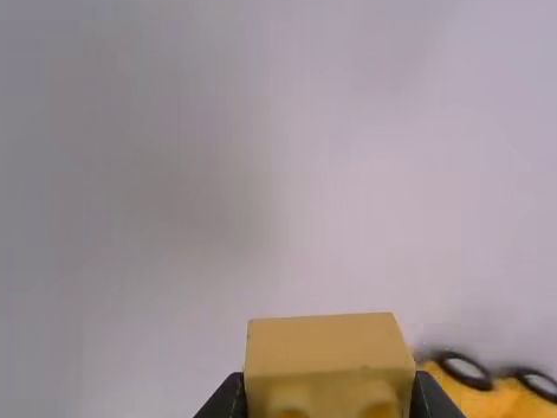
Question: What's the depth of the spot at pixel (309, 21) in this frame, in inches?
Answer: 6.8 in

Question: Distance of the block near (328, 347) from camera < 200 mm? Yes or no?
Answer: Yes

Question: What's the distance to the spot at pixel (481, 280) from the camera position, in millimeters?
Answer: 209 mm

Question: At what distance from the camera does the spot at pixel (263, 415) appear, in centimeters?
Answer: 8.6 cm

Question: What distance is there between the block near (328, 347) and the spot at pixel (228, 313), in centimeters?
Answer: 11.1 cm

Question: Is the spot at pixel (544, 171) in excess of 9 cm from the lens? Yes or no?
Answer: Yes

